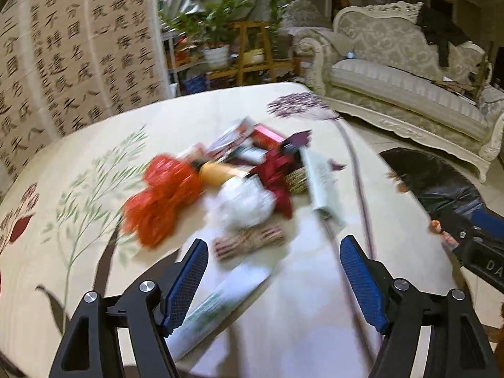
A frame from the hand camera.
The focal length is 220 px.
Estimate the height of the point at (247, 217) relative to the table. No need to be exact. ~0.03 m
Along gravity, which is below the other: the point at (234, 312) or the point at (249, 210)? the point at (234, 312)
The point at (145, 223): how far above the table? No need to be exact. ~0.02 m
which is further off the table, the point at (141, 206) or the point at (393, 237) the point at (141, 206)
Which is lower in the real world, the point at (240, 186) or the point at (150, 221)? the point at (150, 221)
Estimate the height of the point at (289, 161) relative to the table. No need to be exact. ~0.03 m
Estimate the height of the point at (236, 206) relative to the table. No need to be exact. ~0.04 m
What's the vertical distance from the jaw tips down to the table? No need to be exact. ~0.03 m
